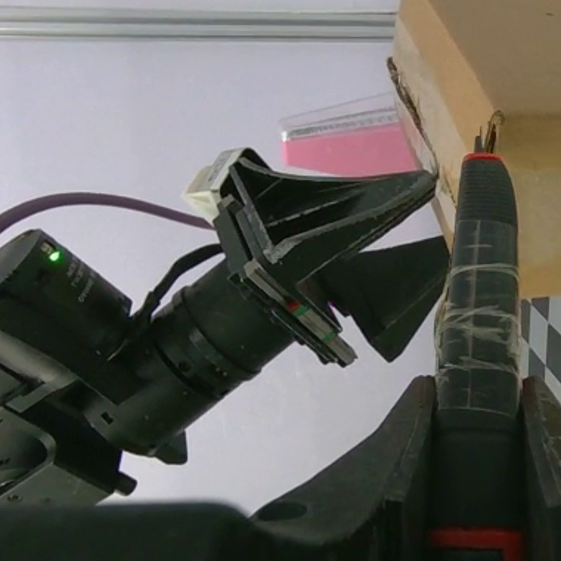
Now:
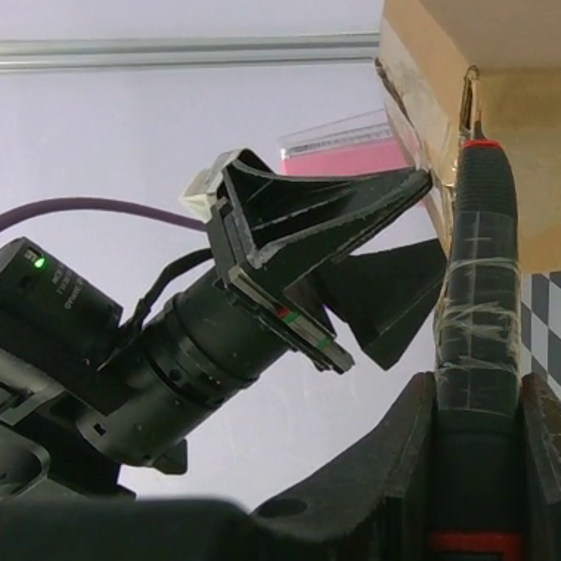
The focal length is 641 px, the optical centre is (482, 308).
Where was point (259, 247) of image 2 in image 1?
[275, 243]
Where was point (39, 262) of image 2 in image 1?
[54, 255]
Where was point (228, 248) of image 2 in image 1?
[240, 244]
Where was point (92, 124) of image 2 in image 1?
[85, 95]
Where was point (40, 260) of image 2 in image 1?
[55, 253]
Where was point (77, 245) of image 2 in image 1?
[69, 219]
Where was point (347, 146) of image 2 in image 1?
[349, 131]
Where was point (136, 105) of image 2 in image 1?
[131, 77]
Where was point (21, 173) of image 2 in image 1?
[12, 143]
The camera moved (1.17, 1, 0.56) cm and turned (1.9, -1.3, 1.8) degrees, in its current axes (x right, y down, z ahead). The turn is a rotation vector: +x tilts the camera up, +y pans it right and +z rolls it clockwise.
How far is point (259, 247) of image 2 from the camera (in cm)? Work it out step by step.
Match in image 1: (275, 243)
Lens distortion: small
Corrected for the turn = (275, 243) rotated by (-1.9, 1.3, -1.8) degrees = (290, 271)
Disparity in x = 290 − 259 = 31 px
Pixels from centre = 290 − 482 = -192 px
Depth = (focal length × move right − pixels from centre × move ahead) / disparity = (641 × 1.17 − (-192) × 0.56) / 31 = (749.97 − (-107.52)) / 31 = 857.49 / 31 = 27.7 cm
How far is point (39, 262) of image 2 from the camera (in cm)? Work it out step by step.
Match in image 1: (54, 255)
Lens distortion: too large to triangulate
Depth by eye ≈ 27.7 cm
